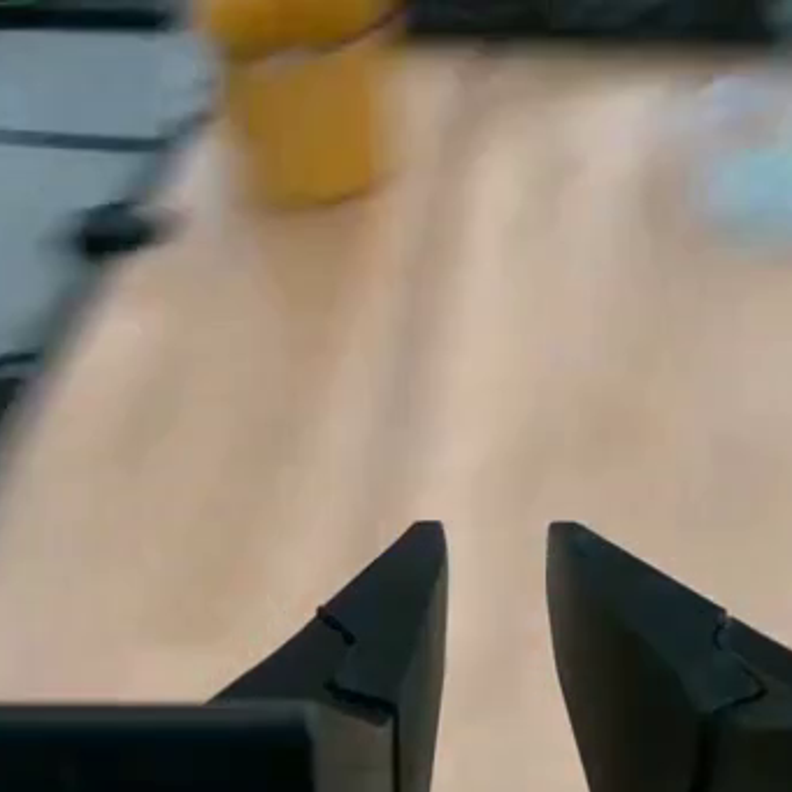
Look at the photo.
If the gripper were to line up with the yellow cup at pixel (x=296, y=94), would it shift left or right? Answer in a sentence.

The yellow cup at pixel (x=296, y=94) is positioned to the gripper's left.

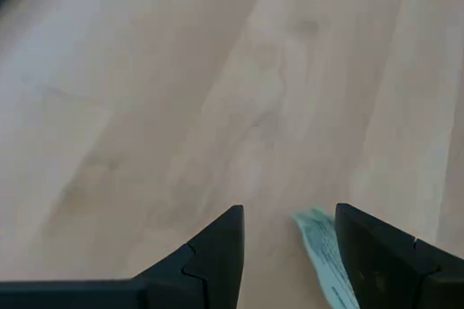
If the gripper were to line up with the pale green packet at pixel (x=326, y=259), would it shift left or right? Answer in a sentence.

The pale green packet at pixel (x=326, y=259) is positioned to the gripper's right.

